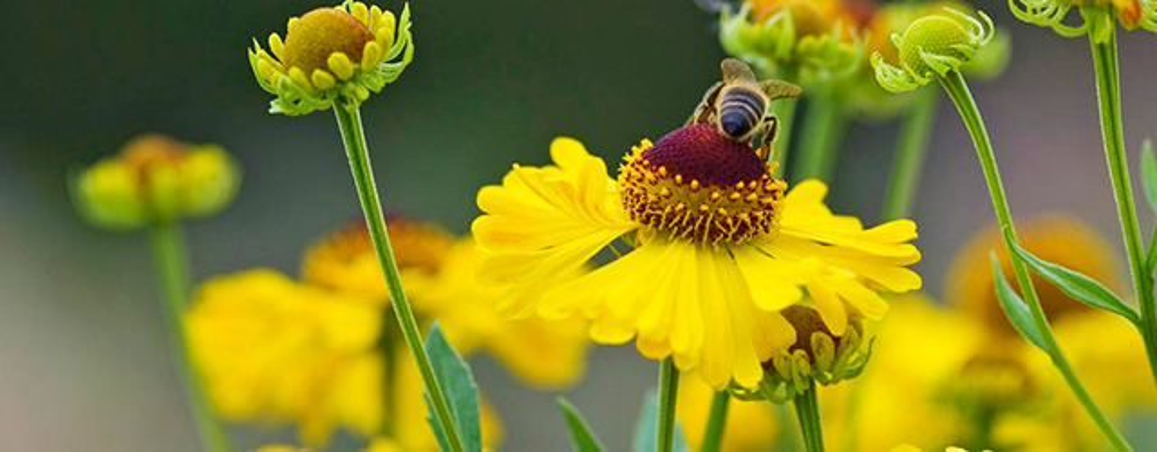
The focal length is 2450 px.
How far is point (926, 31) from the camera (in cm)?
25.9
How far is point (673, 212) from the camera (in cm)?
27.7
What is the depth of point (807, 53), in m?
0.317
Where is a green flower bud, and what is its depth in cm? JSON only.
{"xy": [156, 183], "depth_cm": 39.3}
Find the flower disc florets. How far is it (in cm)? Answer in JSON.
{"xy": [700, 188], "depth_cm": 27.9}
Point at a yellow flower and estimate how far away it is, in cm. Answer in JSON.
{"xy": [684, 252], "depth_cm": 27.1}
